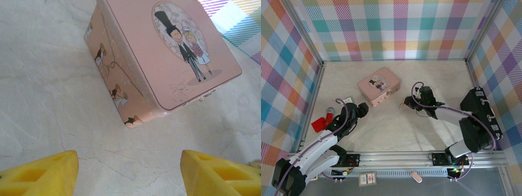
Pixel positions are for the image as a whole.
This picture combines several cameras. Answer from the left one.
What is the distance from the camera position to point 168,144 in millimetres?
266

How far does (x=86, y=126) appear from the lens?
0.212 m

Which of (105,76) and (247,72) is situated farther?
(247,72)

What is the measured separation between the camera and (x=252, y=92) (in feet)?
1.629

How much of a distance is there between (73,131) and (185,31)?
226 millimetres

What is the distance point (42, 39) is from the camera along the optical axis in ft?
0.740

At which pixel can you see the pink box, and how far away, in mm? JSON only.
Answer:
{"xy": [134, 53], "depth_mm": 184}

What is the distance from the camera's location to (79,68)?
0.237 metres

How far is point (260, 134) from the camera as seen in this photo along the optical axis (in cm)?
42.4

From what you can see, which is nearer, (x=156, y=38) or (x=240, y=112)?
(x=156, y=38)

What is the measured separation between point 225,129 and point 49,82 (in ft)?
1.202

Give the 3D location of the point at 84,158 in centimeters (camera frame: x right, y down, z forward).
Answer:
(-5.4, 7.4, 19.6)

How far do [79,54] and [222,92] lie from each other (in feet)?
1.181

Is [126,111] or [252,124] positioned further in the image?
[252,124]

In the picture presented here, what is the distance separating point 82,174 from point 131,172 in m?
0.067

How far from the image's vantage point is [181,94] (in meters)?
0.195

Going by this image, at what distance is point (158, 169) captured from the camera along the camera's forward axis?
0.788 ft

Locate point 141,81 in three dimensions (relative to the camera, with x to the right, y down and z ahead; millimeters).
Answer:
(15, -19, 182)
